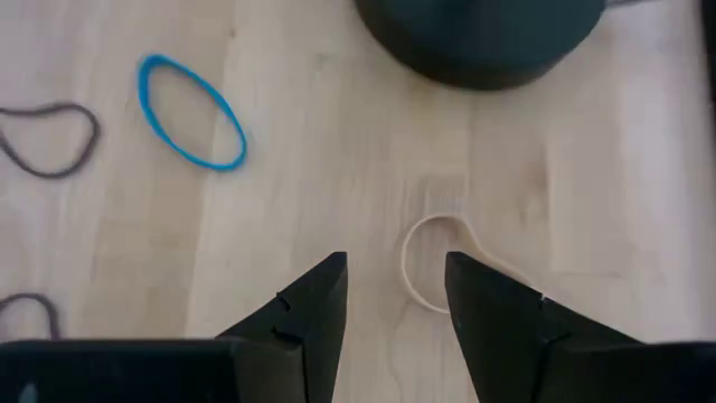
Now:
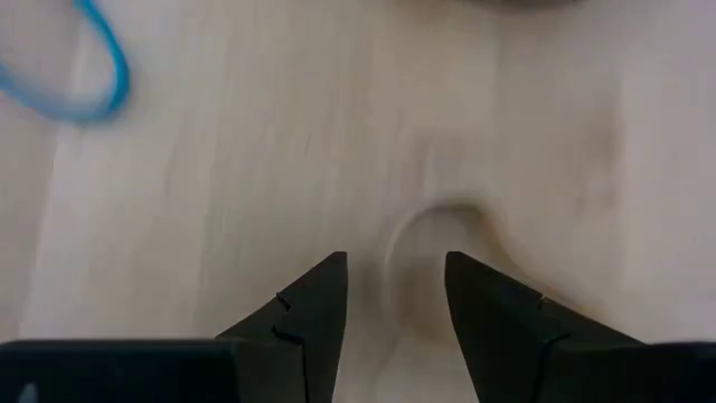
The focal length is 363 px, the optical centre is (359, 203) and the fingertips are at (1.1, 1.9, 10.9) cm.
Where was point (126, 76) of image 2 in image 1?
[245, 146]
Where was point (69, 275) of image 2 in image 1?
[213, 272]
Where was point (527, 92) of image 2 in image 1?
[489, 146]
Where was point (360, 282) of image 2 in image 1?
[385, 270]
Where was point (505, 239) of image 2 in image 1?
[478, 242]
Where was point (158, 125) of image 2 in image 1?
[264, 175]
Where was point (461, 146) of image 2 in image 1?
[446, 181]
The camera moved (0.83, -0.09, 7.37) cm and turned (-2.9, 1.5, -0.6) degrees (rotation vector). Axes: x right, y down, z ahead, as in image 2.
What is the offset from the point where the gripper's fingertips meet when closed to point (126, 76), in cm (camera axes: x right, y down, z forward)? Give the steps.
Match in image 1: (245, 146)
Lens distortion: small
Corrected for the turn = (245, 146) rotated by (2.9, -1.5, 0.6) degrees = (234, 125)
Disparity in x = 234 - 126 = 108 px
Pixels from centre = 234 - 359 = -125 px
Depth = (focal length * move right - pixels from centre * move ahead) / disparity = (363 * 0.83 - (-125) * 7.37) / 108 = (301.29 - (-921.25)) / 108 = 1222.54 / 108 = 11.3 cm
Right of the camera = (x - centre x) * depth / focal length = (126 - 359) * 11.3 / 363 = -7.3 cm
Down from the camera = (y - centre y) * depth / focal length = (76 - 203) * 11.3 / 363 = -4.0 cm
Offset = (right, down, depth) - fingertips = (-7.3, -4.0, 11.3) - (1.1, 1.9, 10.9) = (-8.4, -5.9, 0.4) cm
Between the fingers? no
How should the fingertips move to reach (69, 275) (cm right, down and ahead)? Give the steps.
Match in image 1: (213, 272)
Lens distortion: small
Corrected for the turn = (213, 272) rotated by (2.9, -1.5, 0.6) degrees = (202, 252)
Disparity in x = 202 - 69 = 133 px
Pixels from centre = 202 - 359 = -157 px
Depth = (focal length * move right - pixels from centre * move ahead) / disparity = (363 * 0.83 - (-157) * 7.37) / 133 = (301.29 - (-1157.09)) / 133 = 1458.38 / 133 = 11.0 cm
Right of the camera = (x - centre x) * depth / focal length = (69 - 359) * 11.0 / 363 = -8.8 cm
Down from the camera = (y - centre y) * depth / focal length = (275 - 203) * 11.0 / 363 = 2.2 cm
Offset = (right, down, depth) - fingertips = (-8.8, 2.2, 11.0) - (1.1, 1.9, 10.9) = (-9.9, 0.3, 0.1) cm
Between the fingers? no
